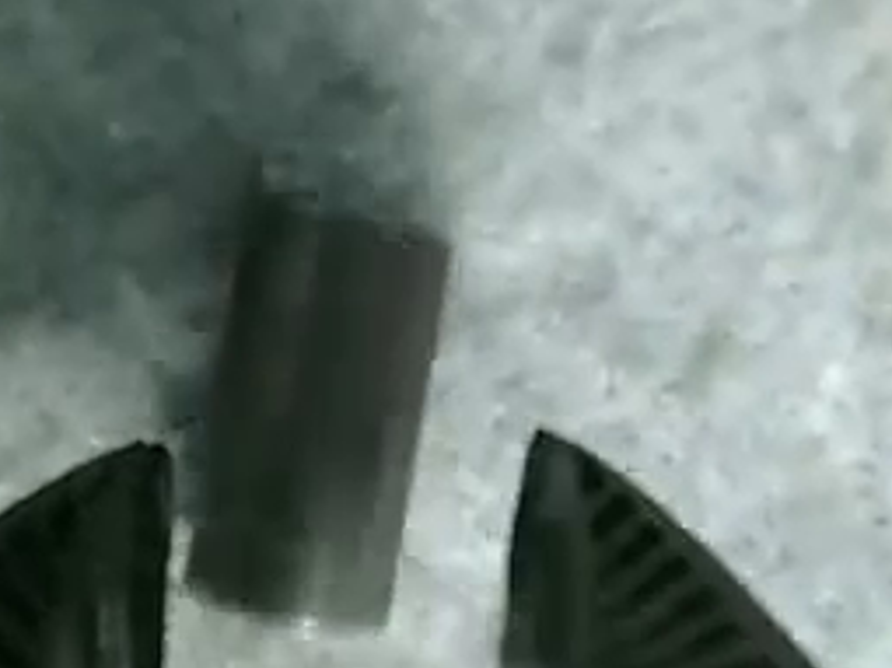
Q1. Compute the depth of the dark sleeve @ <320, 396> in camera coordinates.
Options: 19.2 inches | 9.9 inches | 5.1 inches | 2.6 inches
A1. 5.1 inches

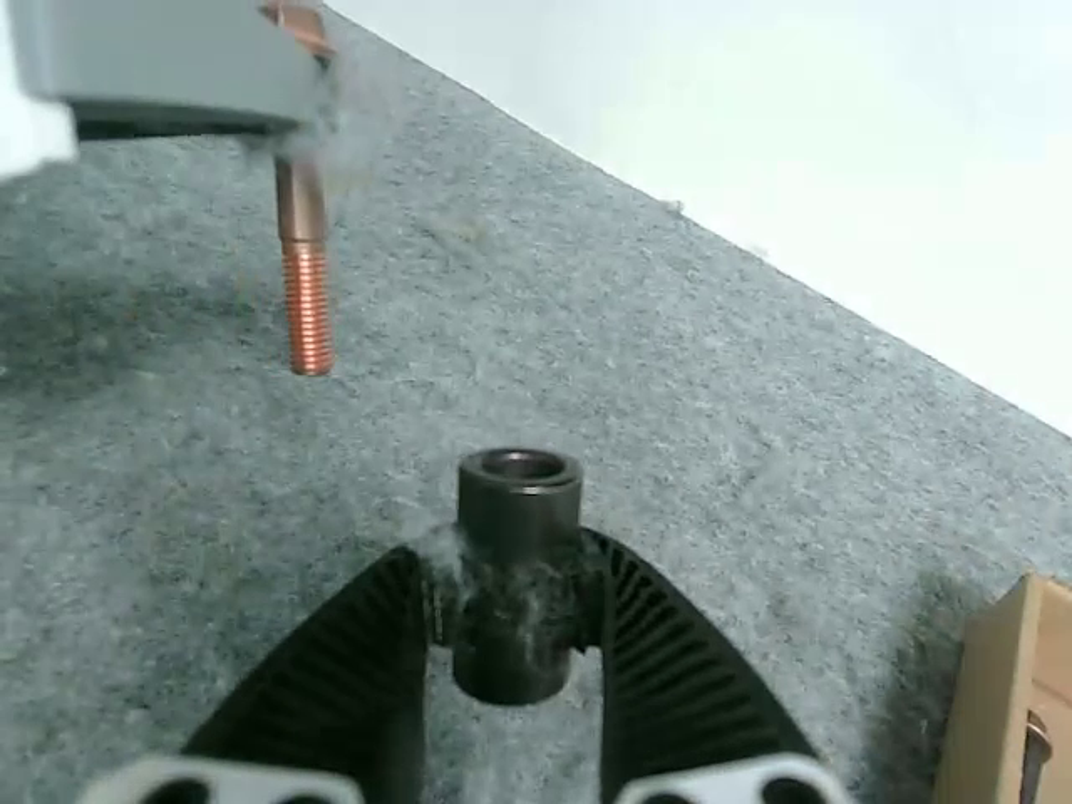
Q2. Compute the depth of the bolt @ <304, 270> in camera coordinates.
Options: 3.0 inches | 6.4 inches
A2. 6.4 inches

